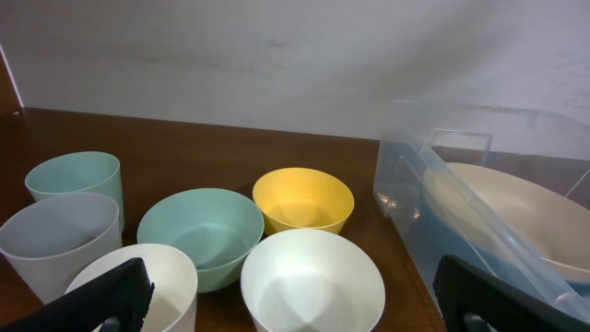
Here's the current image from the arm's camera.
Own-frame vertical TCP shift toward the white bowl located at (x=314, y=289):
Down.
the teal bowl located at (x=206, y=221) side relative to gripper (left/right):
Left.
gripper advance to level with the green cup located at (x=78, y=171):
20.4 centimeters.
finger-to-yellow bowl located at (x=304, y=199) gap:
31.5 centimeters.
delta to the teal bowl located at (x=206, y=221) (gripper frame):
10.5 centimeters left; 13.9 centimeters down; 21.4 centimeters forward.
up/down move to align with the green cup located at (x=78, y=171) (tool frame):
6.9 centimeters down.
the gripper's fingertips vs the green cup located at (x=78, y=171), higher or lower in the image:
Lower.
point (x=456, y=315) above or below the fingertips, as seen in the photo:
Below.
